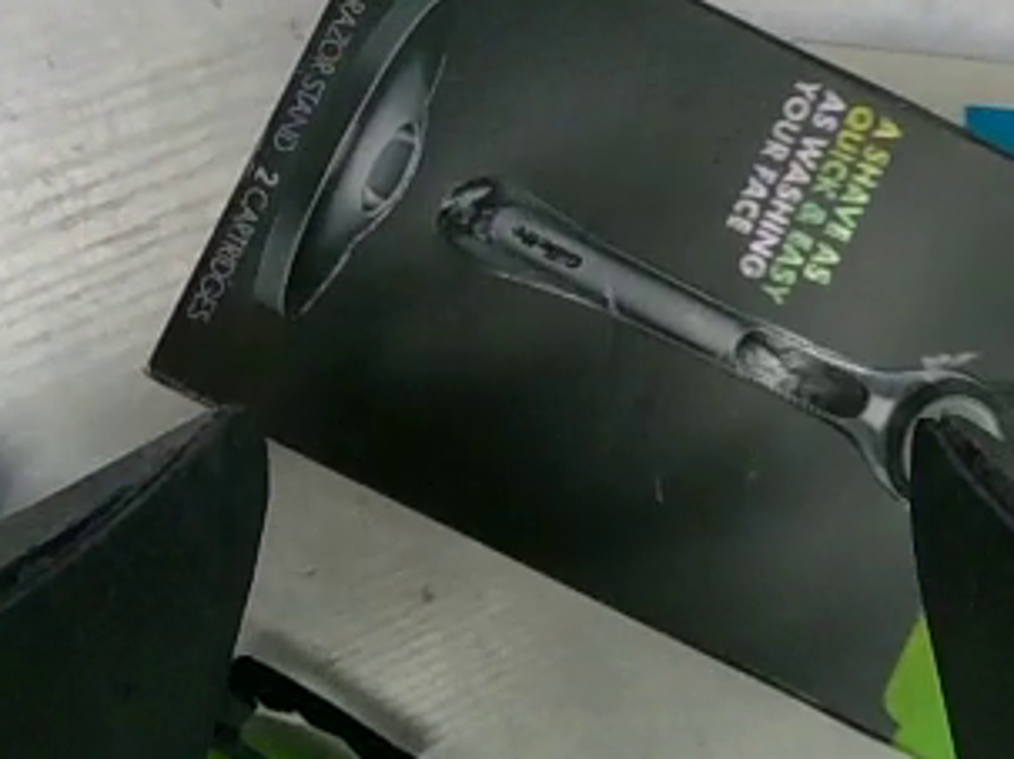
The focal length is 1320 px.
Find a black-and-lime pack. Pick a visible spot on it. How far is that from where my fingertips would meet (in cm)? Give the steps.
Where the fingertips would meet: at (591, 437), depth ≈ 14.9 cm
Black-and-lime pack: at (610, 279), depth ≈ 21.1 cm
Forward = object depth − fingertip depth = 21.1 − 14.9 = 6.2 cm
Right of the fingertips ≈ 0.1 cm
Down from the fingertips ≈ -1.8 cm
Total distance = √(forward² + right² + down²) = √(6.2² + 0.1² + (-1.8)²) = 6.5 cm
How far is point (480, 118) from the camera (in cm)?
21.2
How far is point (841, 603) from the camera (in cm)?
21.2
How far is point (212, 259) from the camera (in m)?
0.213
